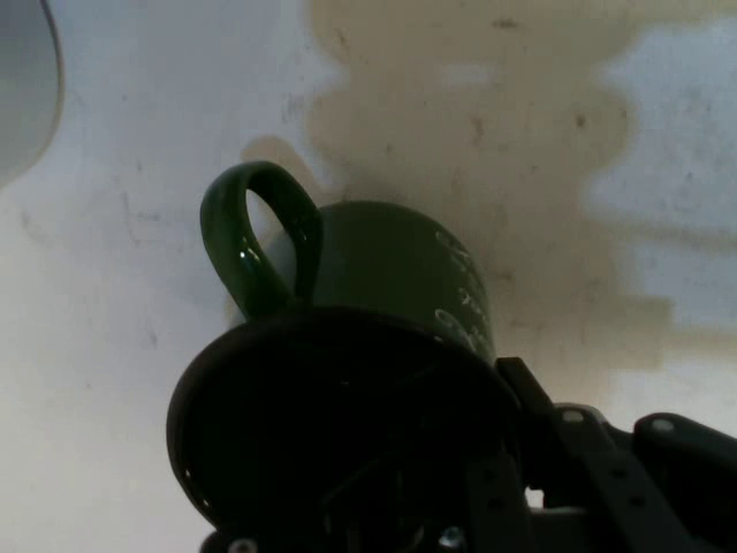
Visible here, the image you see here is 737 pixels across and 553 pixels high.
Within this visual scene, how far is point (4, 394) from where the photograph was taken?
12.45 inches

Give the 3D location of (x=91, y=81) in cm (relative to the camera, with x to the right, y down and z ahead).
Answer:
(-9.6, -6.7, 24.3)

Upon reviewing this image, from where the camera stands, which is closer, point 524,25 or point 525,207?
point 524,25

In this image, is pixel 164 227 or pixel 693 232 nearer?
pixel 693 232

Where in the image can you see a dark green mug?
[403,271]

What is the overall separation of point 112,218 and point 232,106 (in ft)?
0.224

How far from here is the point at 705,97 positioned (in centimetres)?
20.6

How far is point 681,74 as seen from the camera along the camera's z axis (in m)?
0.204

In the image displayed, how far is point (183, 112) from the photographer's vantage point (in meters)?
0.241

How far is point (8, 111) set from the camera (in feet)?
0.702

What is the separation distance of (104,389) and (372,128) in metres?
0.169

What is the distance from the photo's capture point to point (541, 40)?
0.676 feet

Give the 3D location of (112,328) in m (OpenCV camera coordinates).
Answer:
(-0.105, 0.022, 0.287)

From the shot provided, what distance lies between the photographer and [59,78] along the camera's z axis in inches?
9.49

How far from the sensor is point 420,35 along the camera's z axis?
21.2cm

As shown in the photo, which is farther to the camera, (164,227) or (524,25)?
(164,227)

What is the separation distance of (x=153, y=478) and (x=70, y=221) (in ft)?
0.411

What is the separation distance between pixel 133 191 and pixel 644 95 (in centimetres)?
17.7
